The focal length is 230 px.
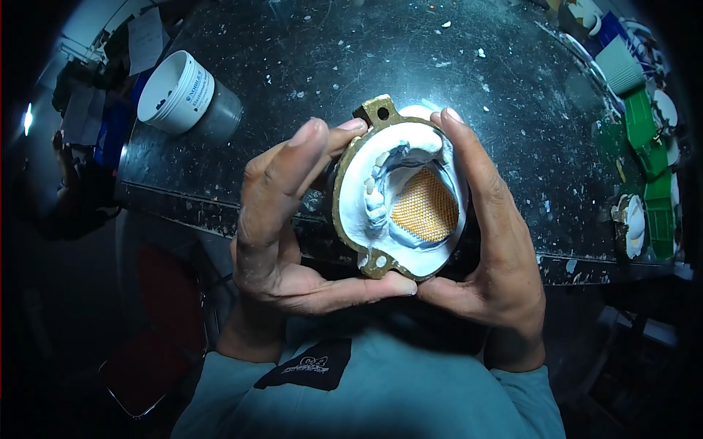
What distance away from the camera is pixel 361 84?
0.190 metres

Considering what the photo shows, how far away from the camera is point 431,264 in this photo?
0.485ft

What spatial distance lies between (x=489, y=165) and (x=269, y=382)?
285mm

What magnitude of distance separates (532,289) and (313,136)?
0.169 m

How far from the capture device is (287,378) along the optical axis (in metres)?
0.194

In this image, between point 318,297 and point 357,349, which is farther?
point 357,349

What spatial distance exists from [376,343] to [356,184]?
23.6cm

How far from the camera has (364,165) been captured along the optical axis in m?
0.106

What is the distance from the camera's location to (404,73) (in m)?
0.187

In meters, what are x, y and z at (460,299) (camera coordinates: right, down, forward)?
(0.074, 0.062, 0.139)

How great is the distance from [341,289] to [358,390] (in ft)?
0.432

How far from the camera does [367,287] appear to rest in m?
0.131

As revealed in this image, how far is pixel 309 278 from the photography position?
0.141 meters

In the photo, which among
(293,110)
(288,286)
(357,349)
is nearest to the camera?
(288,286)

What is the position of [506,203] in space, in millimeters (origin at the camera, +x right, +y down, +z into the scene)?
(85, -5, 107)

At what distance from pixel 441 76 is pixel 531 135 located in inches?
4.50

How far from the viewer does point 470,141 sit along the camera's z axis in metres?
0.103

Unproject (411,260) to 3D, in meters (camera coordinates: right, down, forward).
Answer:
(0.037, 0.032, 0.142)

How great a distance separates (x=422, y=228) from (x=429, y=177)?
0.034m

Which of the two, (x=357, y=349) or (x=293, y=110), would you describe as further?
(x=357, y=349)

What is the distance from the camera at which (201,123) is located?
0.204m

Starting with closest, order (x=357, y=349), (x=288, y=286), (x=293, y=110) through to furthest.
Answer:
1. (x=288, y=286)
2. (x=293, y=110)
3. (x=357, y=349)
